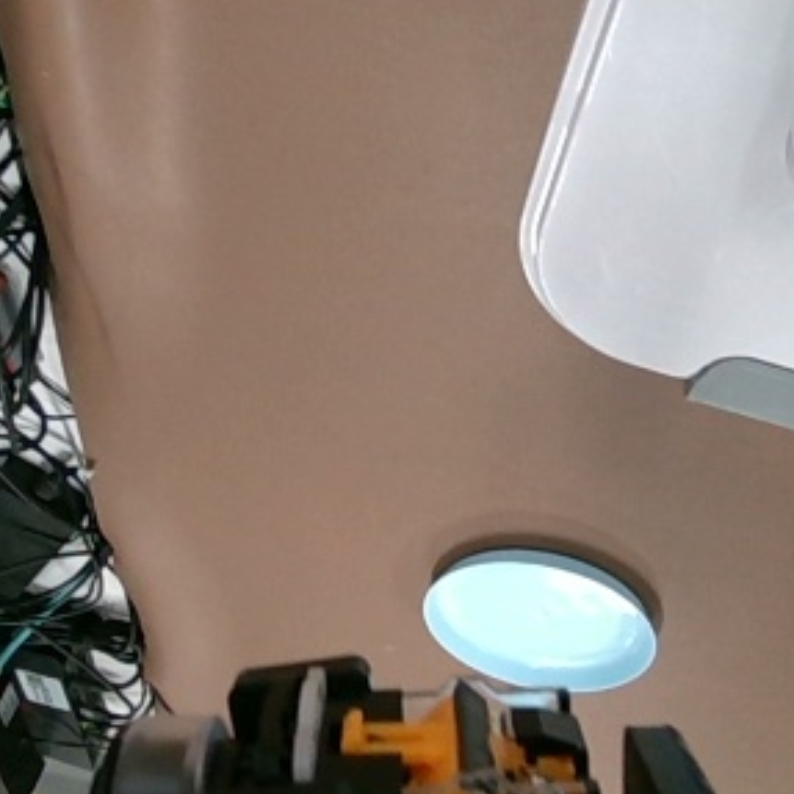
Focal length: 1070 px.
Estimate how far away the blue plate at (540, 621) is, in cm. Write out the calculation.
Actual size ~ 18.4 cm
Edge pixels: (424, 608), (656, 620)
Size in pixels = sqrt((656 - 424)**2 + (620 - 608)**2) = 232 px
Depth = focal length * actual size / size in pixels = 1070 * 18.4 / 232 = 84.9 cm
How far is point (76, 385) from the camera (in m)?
0.79
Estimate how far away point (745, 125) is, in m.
0.35
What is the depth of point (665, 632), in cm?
82.4
